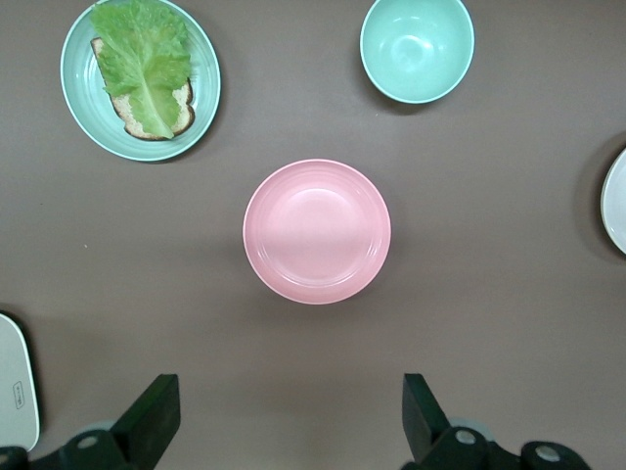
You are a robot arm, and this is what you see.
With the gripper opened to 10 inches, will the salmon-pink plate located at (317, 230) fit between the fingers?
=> yes
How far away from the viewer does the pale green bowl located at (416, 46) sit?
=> 18.7 inches
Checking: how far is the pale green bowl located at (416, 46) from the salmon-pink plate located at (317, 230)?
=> 10.6 inches
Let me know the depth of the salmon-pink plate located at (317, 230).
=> 20.8 inches
